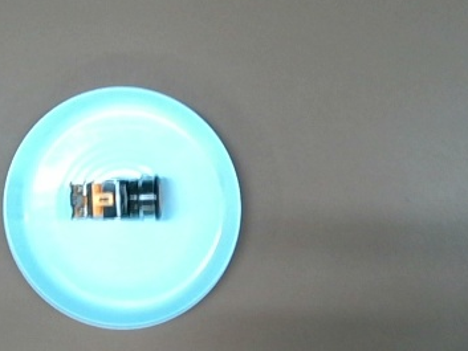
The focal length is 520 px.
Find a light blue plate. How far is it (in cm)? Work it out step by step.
Pixel: (114, 274)
Edge pixels: (121, 88), (121, 327)
Span in the image = 327 - 88 = 239 px
Actual span ~ 18.6 cm
Depth = focal length * actual span / span in the image = 520 * 18.6 / 239 = 40.5 cm
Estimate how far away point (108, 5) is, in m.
0.399
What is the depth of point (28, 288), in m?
0.426
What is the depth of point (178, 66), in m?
0.399
